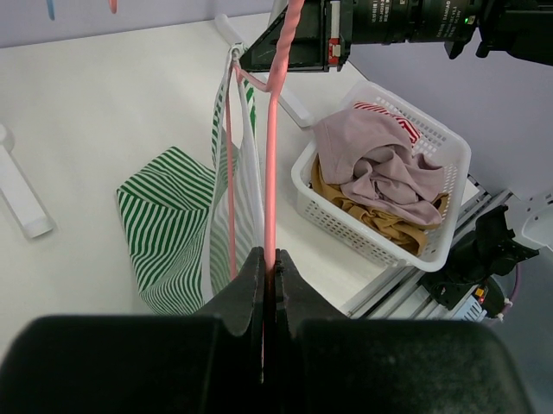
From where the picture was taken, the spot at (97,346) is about 0.03 m away.
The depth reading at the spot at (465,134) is 0.83 m.
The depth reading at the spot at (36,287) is 0.42 m.
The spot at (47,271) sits 0.43 m from the camera.
